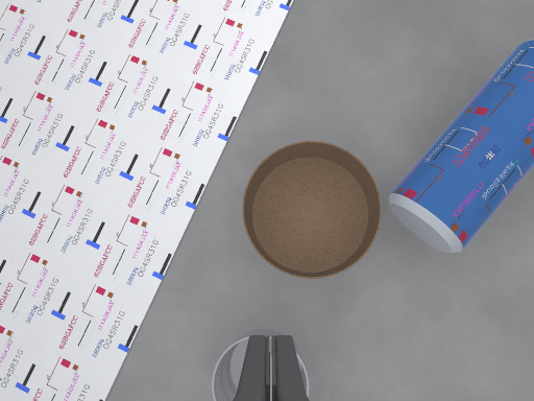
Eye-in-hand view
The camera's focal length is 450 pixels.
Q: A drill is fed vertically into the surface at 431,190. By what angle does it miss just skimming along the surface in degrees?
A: 63°
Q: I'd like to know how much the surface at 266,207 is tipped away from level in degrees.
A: 0°
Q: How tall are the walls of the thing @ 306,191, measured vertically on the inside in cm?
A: 3.2 cm
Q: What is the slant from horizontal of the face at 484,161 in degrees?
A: 2°
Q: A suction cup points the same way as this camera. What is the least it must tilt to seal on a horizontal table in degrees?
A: 9°
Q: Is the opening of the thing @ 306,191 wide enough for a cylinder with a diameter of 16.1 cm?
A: no
